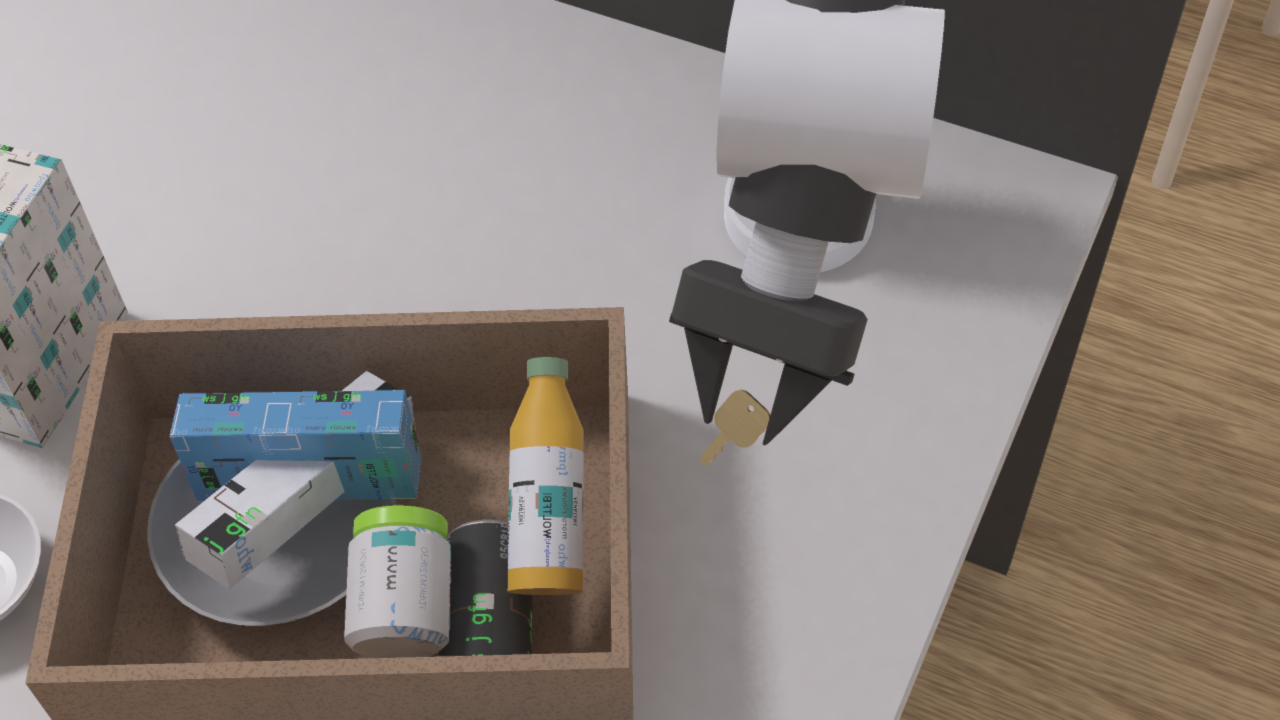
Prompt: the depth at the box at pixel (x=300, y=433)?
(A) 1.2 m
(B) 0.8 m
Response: A

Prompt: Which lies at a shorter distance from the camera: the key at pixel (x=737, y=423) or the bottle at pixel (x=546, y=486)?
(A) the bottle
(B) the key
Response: B

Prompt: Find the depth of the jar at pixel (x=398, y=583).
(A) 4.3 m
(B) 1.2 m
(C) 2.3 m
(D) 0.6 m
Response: B

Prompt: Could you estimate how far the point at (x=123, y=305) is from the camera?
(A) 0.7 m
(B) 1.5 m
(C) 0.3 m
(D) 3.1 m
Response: B

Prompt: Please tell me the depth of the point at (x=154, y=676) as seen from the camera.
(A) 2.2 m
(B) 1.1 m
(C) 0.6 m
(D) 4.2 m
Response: B

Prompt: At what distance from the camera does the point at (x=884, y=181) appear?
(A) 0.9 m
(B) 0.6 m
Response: A

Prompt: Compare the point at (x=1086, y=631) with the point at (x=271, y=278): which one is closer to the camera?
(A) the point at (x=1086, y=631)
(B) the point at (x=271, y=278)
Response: B

